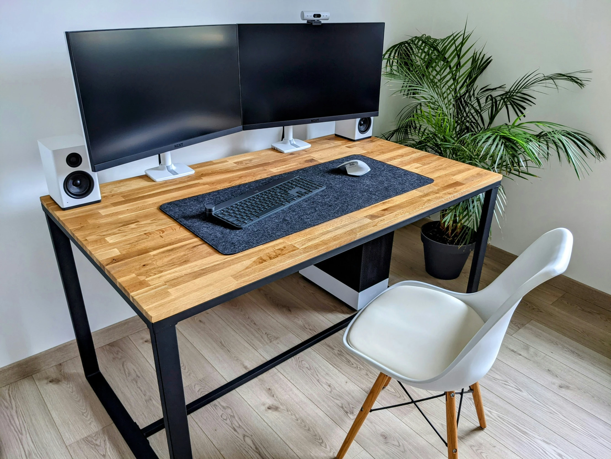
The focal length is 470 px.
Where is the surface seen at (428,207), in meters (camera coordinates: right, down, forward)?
(0.39, -0.07, 1.49)

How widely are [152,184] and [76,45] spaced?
0.51 m

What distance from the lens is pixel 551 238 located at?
3.97ft

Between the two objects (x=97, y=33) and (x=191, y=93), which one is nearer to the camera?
(x=97, y=33)

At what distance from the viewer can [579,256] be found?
235 centimetres

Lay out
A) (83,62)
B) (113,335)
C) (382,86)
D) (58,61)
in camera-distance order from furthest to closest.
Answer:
1. (382,86)
2. (113,335)
3. (58,61)
4. (83,62)

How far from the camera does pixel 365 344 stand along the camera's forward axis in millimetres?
1293

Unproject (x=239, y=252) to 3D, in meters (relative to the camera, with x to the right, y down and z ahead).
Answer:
(-0.17, 0.06, 1.20)

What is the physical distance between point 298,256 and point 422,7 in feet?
6.48

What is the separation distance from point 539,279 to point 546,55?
5.39 ft

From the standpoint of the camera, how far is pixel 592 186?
2223 mm

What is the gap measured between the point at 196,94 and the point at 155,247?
0.61 m

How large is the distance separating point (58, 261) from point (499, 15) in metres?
2.27

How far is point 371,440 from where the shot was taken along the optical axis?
1.59m

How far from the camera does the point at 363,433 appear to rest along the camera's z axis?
1618 millimetres

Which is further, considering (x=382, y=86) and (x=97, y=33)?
(x=382, y=86)

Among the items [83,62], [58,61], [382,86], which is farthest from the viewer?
[382,86]

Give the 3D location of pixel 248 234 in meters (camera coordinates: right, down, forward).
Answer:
(-0.16, 0.01, 1.29)

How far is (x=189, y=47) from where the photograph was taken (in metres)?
1.51

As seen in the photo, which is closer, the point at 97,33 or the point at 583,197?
the point at 97,33

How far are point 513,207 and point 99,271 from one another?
2161mm

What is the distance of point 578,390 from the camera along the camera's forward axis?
1.80 meters

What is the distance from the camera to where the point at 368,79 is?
78.2 inches
